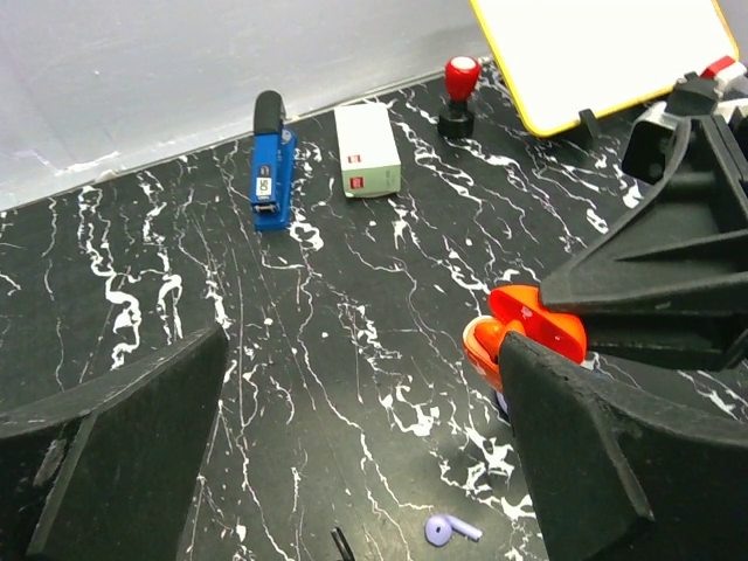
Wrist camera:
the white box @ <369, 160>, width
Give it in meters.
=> 0.055 m.
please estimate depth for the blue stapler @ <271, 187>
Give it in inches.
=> 16.4 in.
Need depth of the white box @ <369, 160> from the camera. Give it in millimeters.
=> 429 mm.
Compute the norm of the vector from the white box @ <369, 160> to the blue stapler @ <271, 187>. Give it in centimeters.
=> 9.4 cm.
